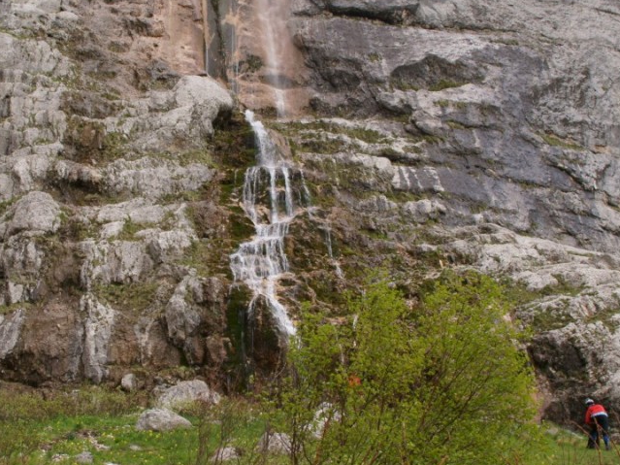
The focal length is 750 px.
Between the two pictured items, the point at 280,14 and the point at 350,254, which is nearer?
the point at 350,254

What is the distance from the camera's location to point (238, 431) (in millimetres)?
14899

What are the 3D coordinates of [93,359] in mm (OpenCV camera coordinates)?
(-5988, 3520, 20256)

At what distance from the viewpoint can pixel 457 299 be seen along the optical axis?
33.2 feet

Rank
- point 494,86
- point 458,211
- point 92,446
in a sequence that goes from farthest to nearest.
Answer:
point 494,86 → point 458,211 → point 92,446

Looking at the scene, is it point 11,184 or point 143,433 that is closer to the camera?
point 143,433

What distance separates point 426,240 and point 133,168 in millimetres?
10650

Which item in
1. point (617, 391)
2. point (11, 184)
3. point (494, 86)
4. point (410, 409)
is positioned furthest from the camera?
point (494, 86)

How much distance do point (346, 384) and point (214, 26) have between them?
29491 millimetres

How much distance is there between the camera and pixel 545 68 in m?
35.3

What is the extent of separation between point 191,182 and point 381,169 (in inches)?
296

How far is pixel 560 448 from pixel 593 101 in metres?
23.0

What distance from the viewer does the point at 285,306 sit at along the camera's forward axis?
74.2ft

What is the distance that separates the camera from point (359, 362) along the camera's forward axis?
943 cm

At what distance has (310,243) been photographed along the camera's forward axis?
82.8 ft

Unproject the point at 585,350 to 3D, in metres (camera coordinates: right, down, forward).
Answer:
(6.95, 3.01, 20.16)

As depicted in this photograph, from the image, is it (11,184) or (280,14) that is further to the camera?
(280,14)

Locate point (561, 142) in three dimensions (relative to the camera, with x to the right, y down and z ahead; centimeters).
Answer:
(1065, -389, 3352)

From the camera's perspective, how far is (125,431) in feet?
49.0

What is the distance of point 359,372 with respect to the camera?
372 inches

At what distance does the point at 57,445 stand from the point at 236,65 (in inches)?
969

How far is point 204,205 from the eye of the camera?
25.7 m

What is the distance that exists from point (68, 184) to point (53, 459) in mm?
14418
